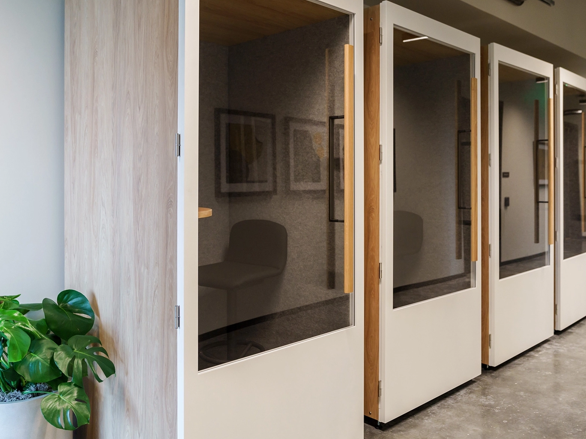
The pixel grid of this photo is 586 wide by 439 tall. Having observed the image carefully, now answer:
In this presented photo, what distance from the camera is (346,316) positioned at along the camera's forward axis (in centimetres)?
244

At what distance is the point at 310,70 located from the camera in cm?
226

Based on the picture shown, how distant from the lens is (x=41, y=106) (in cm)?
240

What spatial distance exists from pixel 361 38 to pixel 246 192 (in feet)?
3.24

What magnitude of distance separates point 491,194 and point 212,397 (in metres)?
2.42

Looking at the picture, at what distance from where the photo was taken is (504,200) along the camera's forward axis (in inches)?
141

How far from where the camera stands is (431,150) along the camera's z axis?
2930 mm

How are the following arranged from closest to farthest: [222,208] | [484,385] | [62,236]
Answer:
[222,208], [62,236], [484,385]

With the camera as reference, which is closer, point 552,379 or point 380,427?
point 380,427

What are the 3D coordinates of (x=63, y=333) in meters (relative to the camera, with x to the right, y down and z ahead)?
(-0.93, 0.46, 2.10)

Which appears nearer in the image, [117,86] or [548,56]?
[117,86]

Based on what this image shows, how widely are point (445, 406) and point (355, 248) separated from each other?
1.22 metres

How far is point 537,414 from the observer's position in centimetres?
287

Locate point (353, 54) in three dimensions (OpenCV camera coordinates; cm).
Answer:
(28, -77, 237)

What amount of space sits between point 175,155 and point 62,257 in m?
1.08

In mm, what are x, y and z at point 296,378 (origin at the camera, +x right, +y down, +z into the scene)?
(13, 672, 2182)

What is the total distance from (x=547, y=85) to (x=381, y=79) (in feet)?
7.09

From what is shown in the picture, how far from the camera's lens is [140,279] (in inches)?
78.0

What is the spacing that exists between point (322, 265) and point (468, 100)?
1590 millimetres

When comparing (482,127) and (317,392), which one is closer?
(317,392)

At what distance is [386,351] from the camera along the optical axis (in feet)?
8.67

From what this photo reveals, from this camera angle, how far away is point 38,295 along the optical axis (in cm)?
244

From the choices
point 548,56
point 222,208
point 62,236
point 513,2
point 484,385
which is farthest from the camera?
point 548,56
